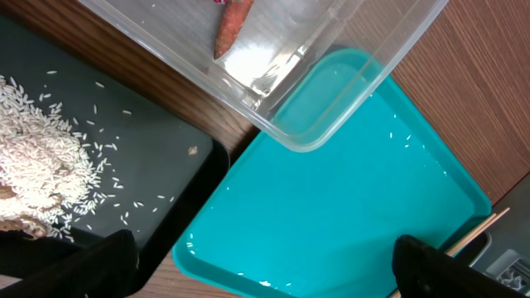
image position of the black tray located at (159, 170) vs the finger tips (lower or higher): higher
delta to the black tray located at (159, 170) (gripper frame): left: 10.1 cm / down: 5.7 cm / forward: 14.9 cm
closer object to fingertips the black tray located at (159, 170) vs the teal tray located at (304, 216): the black tray
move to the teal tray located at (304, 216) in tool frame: right: 4.7 cm / down: 14.6 cm / forward: 19.0 cm
